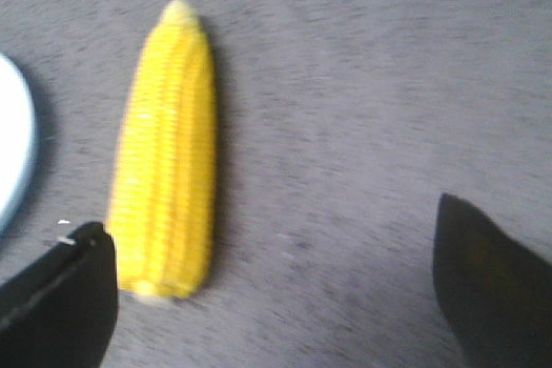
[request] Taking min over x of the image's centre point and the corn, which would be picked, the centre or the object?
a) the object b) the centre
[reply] a
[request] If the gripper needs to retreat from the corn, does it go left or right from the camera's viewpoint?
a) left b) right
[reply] b
